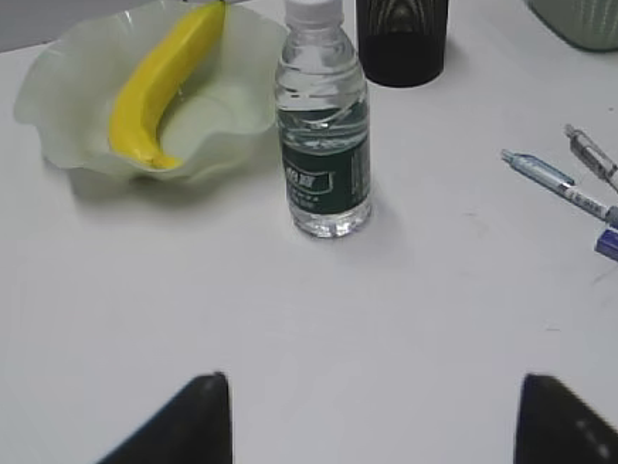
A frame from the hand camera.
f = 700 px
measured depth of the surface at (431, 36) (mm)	573
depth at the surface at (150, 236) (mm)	500
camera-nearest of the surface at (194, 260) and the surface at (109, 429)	surface at (109, 429)
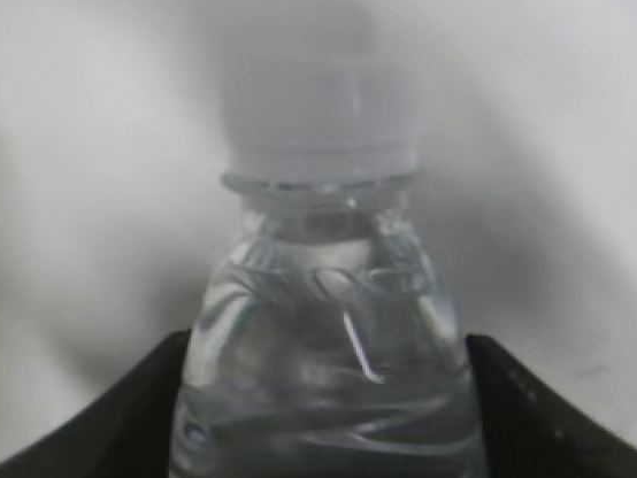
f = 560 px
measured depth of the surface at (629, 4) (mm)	125
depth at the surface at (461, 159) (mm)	132
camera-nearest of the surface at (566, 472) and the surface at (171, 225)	surface at (566, 472)
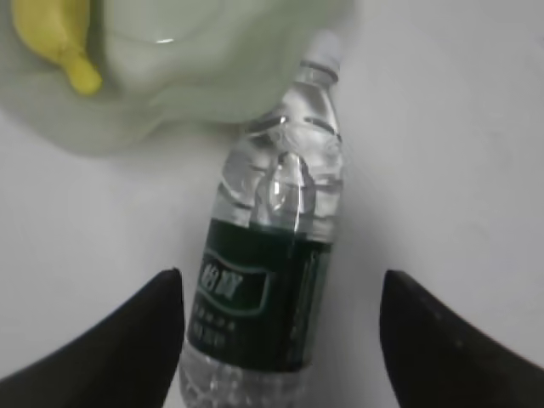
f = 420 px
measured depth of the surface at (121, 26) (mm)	221
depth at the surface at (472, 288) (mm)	237
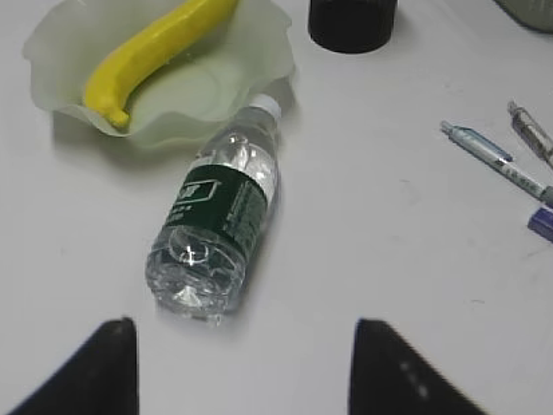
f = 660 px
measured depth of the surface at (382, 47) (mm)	603
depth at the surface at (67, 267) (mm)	434
